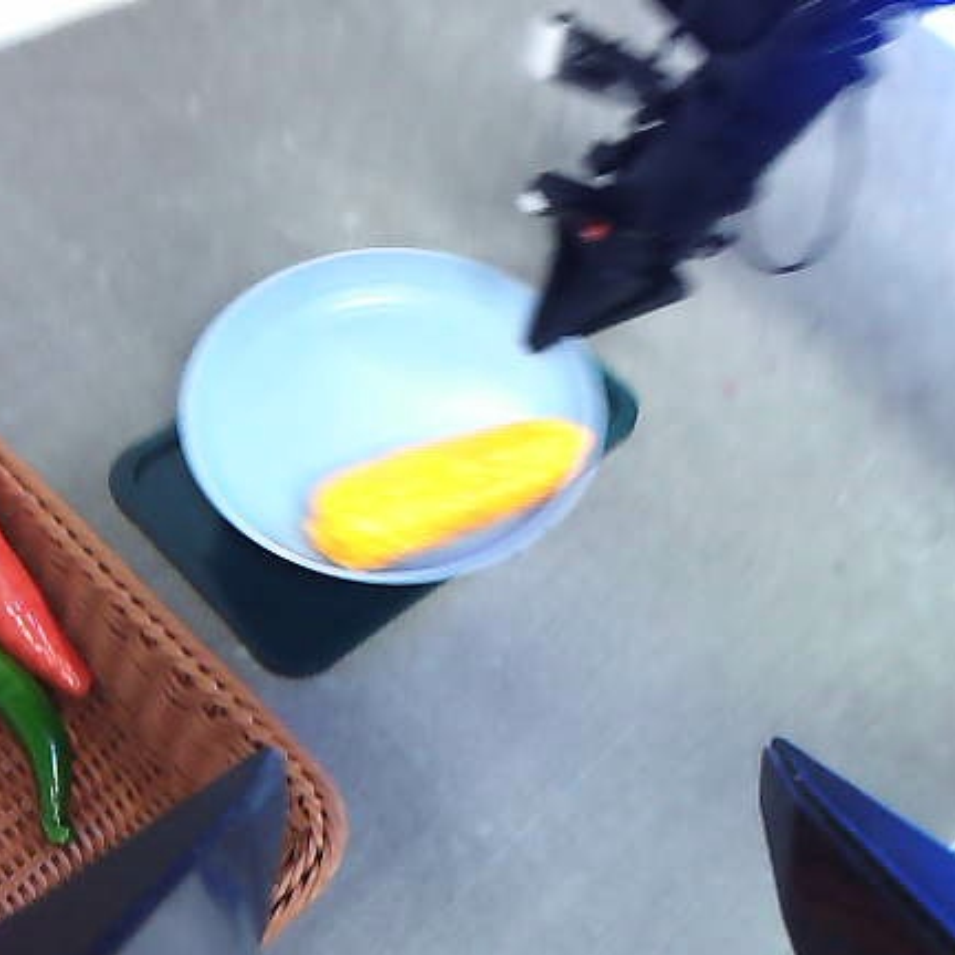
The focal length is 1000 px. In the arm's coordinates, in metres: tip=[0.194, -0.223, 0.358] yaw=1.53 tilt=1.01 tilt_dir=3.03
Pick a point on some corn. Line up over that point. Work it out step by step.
Corn: at (385, 509)
Spot straight below the gripper: below the image
Offset right in the image ~ -0.041 m
Offset up in the image ~ 0.254 m
Image right, in the arm's axes = (cos(yaw), sin(yaw)) = (cos(1.53), sin(1.53)) = (0.041, 0.999)
Image up, in the arm's axes = (-sin(yaw), cos(yaw)) = (-0.999, 0.041)
Move = offset right * image right + offset up * image up = -0.041 * (0.041, 0.999) + 0.254 * (-0.999, 0.041) = (-0.255, -0.031) m
Target = tip + move = (0.194, -0.223) + (-0.255, -0.031) = (-0.061, -0.254) m
Length of the move = sqrt((-0.255)**2 + (-0.031)**2) = 0.257 m
Lined up already (within 0.02 m)? 0.257 >= 0.02, so no
